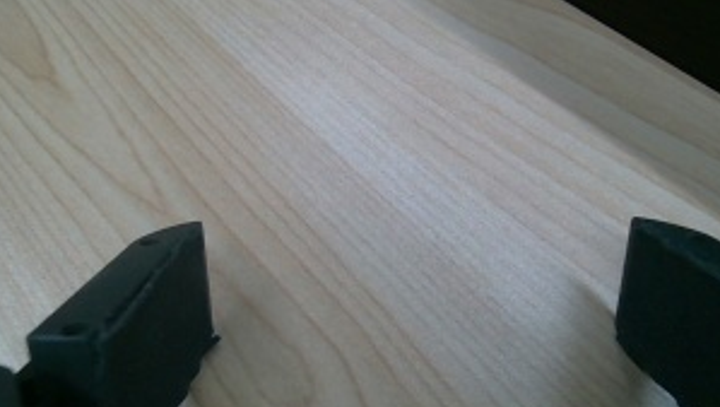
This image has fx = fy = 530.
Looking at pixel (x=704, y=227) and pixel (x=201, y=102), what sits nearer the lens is pixel (x=704, y=227).
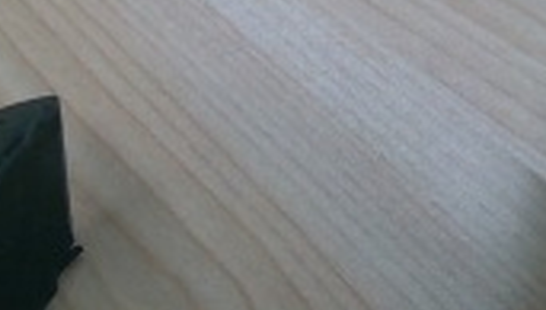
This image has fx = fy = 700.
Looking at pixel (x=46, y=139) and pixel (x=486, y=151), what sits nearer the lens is pixel (x=46, y=139).
